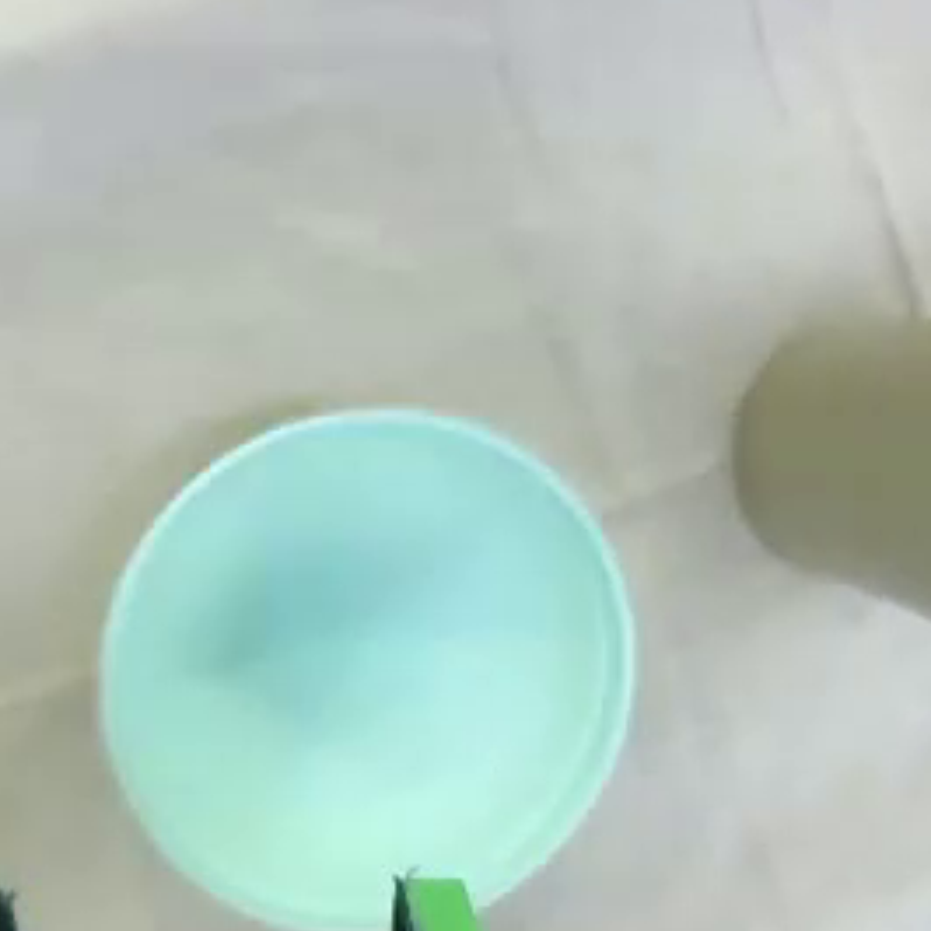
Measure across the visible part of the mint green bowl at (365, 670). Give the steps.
Physical size ≈ 11.4 cm
Edges: (107, 753), (624, 587)
Size in pixels = √((624 − 107)² + (753 − 587)²) = 543 px
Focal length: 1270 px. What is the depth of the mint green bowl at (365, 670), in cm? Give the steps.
Depth = focal length × physical size ÷ size in pixels = 1270 × 11.4 ÷ 543 = 26.7 cm
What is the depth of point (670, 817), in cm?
33.2
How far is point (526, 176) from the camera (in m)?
0.29
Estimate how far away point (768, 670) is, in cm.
33.3
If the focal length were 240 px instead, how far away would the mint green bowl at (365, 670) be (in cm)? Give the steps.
Depth = focal length × physical size ÷ size in pixels = 240 × 11.4 ÷ 543 = 5.0 cm
